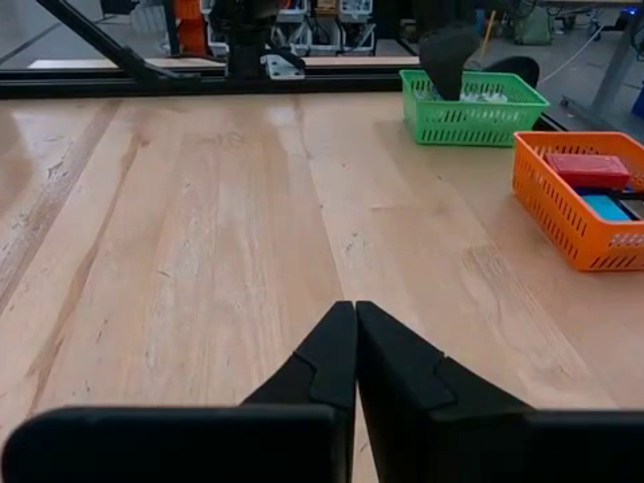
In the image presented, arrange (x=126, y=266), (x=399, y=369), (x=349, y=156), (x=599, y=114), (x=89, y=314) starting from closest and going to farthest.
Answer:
(x=399, y=369) → (x=89, y=314) → (x=126, y=266) → (x=349, y=156) → (x=599, y=114)

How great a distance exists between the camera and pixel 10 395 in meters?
0.24

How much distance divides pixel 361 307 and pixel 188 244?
0.28 m

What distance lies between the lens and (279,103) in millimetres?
611

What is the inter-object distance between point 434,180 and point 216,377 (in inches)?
11.92

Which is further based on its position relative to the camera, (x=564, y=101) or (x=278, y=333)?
(x=564, y=101)

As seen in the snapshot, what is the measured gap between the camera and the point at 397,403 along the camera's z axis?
0.07m

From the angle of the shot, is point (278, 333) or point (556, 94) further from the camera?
point (556, 94)

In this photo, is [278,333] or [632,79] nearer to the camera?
[278,333]

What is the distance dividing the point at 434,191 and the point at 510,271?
0.407 feet

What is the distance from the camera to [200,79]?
61.6 centimetres

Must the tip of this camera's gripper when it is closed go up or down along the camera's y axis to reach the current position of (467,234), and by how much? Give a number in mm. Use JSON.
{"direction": "up", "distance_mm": 25}

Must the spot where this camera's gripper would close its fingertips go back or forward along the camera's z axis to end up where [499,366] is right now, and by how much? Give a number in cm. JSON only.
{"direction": "forward", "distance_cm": 16.5}

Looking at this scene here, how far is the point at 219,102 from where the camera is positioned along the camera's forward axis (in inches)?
23.94

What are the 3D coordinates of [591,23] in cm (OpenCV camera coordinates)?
(224.4, -182.1, 367.0)

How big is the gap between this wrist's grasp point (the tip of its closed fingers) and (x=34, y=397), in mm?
229

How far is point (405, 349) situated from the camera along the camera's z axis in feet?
0.25

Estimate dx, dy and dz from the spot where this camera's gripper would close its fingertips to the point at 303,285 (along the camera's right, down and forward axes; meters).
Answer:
(-0.022, 0.013, 0.216)

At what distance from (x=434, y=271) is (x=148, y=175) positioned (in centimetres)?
29.9

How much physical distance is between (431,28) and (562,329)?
0.33 meters

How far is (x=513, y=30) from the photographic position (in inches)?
139.98

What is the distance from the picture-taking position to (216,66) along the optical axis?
2.191ft

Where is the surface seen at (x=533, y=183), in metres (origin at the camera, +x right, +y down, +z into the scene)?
(0.189, -0.052, 0.395)

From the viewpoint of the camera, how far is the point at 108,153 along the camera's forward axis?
18.74 inches

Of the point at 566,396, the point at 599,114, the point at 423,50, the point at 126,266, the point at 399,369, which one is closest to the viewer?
the point at 399,369

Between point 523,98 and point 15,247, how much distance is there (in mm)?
566

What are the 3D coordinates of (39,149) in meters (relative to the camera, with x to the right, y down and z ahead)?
(-0.317, -0.103, 0.479)
